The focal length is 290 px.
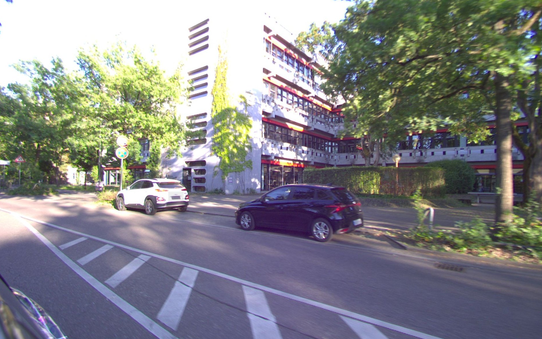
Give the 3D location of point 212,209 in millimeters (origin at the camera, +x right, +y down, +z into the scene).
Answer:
(-2876, 1916, 14047)

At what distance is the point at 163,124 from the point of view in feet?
50.2

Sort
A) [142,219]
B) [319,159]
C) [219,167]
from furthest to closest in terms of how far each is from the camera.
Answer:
[319,159]
[219,167]
[142,219]

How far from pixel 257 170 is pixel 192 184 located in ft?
20.0

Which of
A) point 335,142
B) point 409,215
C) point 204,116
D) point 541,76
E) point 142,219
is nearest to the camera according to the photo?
point 541,76

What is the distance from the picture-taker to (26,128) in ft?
79.1

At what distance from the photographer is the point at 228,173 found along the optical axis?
24.1 m

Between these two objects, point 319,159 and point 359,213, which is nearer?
point 359,213

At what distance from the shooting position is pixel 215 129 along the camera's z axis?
24.7 m

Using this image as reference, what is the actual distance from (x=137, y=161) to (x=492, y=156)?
122 feet

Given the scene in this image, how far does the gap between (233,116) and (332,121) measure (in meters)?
22.6

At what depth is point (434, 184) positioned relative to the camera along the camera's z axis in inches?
673

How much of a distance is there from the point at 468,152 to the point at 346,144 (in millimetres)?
14506

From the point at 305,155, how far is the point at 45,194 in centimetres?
2624

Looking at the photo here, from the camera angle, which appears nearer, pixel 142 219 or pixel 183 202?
pixel 142 219

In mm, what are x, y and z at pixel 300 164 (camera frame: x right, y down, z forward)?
(3593, -605, 35151)

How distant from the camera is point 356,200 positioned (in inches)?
297

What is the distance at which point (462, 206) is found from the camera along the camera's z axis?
16303 millimetres

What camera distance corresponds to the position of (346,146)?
41.6 m

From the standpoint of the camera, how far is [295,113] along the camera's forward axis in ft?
109

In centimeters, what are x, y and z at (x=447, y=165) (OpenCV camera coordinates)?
(1576, -35, 2593)

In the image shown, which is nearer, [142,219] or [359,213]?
[359,213]

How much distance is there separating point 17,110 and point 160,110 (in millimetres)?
16115
